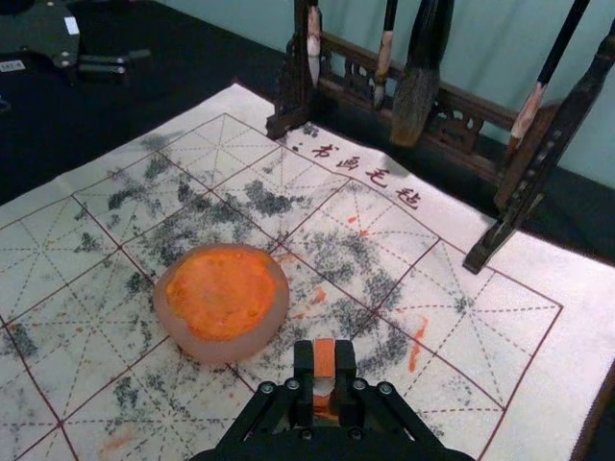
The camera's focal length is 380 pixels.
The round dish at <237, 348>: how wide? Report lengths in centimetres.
~9 centimetres
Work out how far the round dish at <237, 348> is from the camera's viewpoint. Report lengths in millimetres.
~253 millimetres
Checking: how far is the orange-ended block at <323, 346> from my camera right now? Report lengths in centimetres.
~15 centimetres
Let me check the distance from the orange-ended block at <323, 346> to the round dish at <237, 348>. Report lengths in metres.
~0.12 metres
